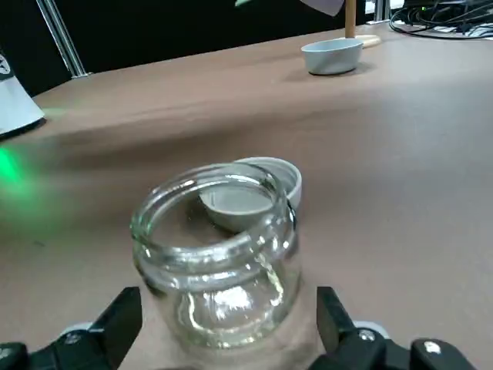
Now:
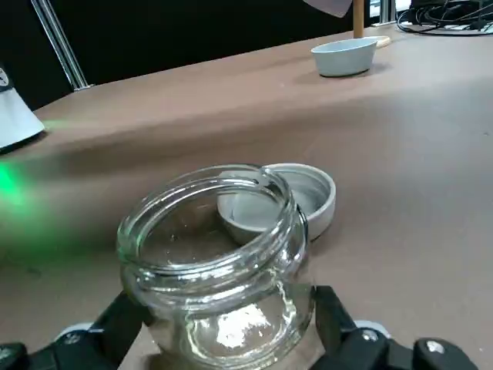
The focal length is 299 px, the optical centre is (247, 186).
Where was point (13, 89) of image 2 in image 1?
[14, 76]
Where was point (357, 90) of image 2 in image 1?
[340, 89]
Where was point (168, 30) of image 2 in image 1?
[166, 21]
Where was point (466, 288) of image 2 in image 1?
[395, 262]
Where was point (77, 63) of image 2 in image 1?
[75, 51]
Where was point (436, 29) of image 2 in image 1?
[425, 31]
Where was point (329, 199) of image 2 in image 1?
[295, 188]
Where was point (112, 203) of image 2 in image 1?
[108, 188]
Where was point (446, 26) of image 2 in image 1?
[435, 27]
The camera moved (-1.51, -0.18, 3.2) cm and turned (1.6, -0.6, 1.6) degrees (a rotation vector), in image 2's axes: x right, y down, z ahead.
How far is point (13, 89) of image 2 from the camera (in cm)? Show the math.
In image 1: (14, 76)
Lens distortion: small
Corrected for the turn = (14, 76) rotated by (-1.6, 0.6, -1.6) degrees = (18, 93)
Disparity in x = 18 - 13 = 5 px, too small to triangulate
Depth by eye ≈ 54.4 cm
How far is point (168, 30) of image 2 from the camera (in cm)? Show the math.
In image 1: (166, 21)
Lens distortion: small
Corrected for the turn = (166, 21) rotated by (-1.6, 0.6, -1.6) degrees = (166, 34)
Disparity in y = 34 - 30 = 4 px, too small to triangulate
Depth by eye ≈ 104.3 cm
